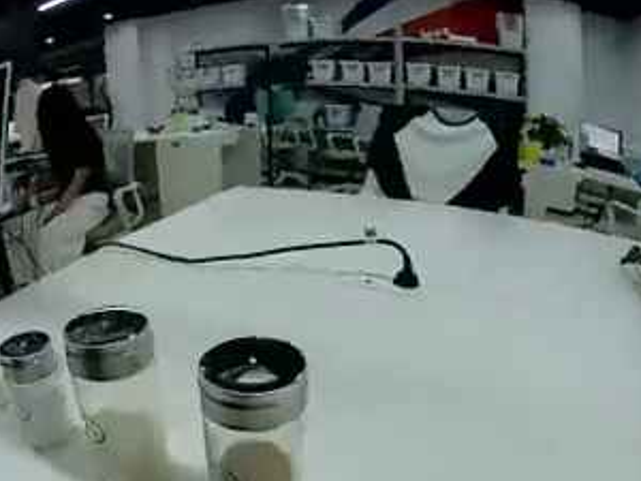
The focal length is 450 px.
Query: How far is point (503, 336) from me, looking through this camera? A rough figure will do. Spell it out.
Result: fifty centimetres
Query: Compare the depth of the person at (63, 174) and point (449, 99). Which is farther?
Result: point (449, 99)
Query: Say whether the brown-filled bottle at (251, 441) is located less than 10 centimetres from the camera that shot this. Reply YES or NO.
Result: NO
